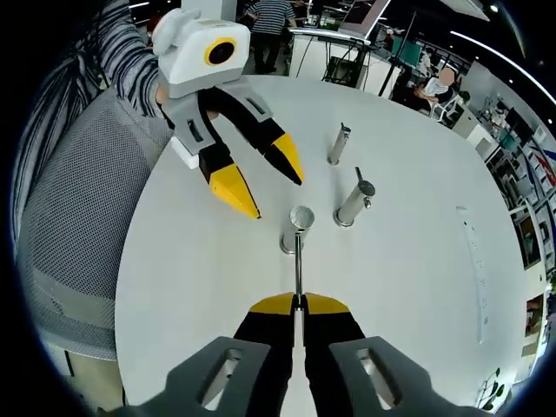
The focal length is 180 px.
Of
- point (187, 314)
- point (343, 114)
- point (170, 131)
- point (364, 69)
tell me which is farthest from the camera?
point (364, 69)

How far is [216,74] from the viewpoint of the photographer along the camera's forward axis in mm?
116

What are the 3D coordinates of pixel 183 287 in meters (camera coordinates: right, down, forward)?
(-0.110, 0.078, 0.156)

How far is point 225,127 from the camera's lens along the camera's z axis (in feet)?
0.933

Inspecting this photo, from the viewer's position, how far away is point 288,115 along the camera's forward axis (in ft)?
1.054

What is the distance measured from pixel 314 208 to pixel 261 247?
80 mm

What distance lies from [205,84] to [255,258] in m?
0.176

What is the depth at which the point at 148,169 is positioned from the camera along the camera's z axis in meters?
0.235

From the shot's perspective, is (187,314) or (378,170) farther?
(378,170)

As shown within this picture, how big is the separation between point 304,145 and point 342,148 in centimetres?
6.7

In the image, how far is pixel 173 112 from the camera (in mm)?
111

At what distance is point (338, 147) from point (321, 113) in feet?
0.515

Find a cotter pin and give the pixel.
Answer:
[297,261]

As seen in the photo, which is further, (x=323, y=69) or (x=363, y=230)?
(x=323, y=69)

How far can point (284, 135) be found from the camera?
0.159 meters

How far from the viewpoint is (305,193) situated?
0.232 m

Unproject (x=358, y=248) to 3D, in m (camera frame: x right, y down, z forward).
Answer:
(0.080, 0.042, 0.203)

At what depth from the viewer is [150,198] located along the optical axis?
0.655ft
